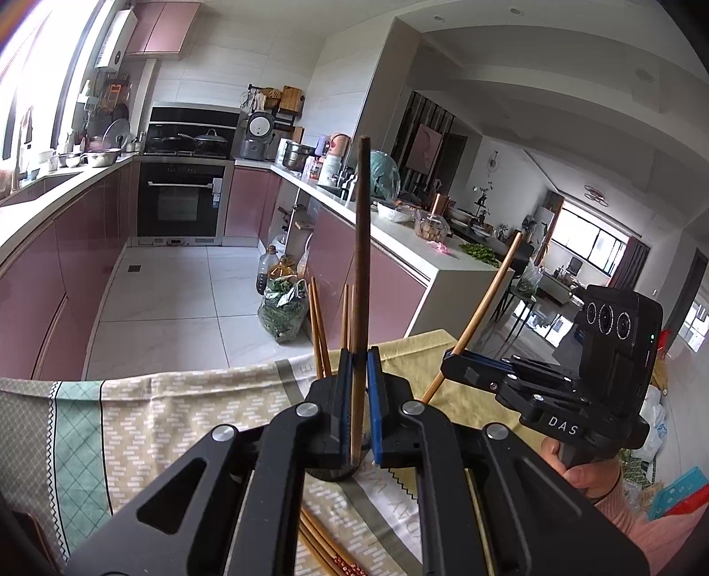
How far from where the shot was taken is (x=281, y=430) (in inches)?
2.75

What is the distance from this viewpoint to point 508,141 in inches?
141.88

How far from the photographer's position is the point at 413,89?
289.9cm

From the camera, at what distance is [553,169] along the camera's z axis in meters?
4.20

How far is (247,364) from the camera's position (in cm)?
127.0

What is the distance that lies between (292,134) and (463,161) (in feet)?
9.80

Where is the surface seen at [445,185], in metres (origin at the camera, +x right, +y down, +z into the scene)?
(1.473, -1.695, 4.207)

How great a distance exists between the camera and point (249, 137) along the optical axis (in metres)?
2.15

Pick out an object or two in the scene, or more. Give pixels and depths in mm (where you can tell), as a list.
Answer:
- dark brown chopstick (364,231)
- patterned tablecloth (177,421): 252 mm
- dark holder cup (333,475): 257 mm

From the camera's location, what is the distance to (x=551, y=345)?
326.2 cm

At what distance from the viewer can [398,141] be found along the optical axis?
130.11 inches

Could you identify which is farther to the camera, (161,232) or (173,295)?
(161,232)

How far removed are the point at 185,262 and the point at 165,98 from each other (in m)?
1.67

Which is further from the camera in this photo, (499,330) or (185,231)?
(499,330)

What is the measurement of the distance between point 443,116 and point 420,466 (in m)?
4.42

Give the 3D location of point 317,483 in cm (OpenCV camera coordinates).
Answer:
(-4.7, 22.9, 25.5)

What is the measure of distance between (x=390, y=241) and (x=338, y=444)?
917 millimetres

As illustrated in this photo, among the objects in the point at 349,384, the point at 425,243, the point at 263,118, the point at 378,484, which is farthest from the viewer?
the point at 263,118
